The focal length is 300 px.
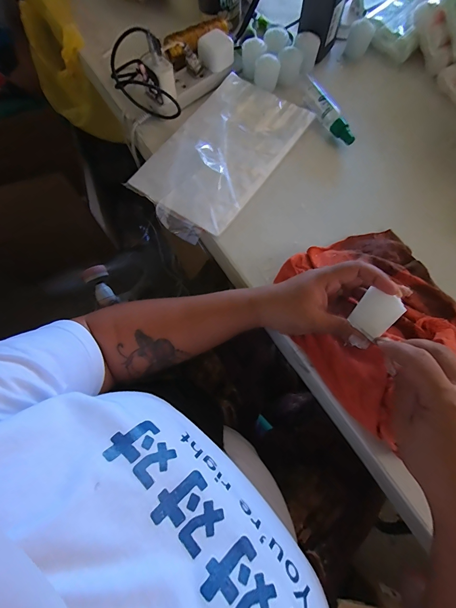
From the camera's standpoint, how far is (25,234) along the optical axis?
109.6 cm

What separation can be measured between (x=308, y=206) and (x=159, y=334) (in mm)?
268

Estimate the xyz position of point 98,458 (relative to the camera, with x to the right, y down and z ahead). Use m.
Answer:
(-0.084, 0.101, 0.194)

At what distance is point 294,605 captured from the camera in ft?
0.62

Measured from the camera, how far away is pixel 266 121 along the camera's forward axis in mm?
452

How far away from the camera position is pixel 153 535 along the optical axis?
0.18 meters

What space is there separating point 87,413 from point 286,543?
0.18m

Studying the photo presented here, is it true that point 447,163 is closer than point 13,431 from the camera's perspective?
No

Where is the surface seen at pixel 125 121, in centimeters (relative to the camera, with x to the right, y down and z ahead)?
(-16.4, -29.4, 47.7)

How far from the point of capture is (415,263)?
1.181 ft

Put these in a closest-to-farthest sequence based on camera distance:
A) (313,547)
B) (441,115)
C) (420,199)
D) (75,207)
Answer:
(313,547) → (420,199) → (441,115) → (75,207)

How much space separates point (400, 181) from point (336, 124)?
4.99 inches

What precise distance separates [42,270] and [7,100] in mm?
610

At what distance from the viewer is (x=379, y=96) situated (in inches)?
19.43

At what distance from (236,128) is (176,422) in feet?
1.34

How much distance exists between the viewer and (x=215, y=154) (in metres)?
0.42

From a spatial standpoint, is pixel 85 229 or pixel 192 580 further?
pixel 85 229

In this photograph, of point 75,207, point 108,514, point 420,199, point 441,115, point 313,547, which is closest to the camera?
point 108,514

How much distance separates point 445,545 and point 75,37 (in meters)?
0.81

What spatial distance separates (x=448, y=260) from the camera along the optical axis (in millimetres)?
385

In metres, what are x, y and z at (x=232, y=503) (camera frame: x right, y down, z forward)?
(0.003, 0.145, 0.216)

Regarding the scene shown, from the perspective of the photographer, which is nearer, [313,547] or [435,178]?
[313,547]

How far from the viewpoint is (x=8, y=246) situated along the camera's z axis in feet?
3.65
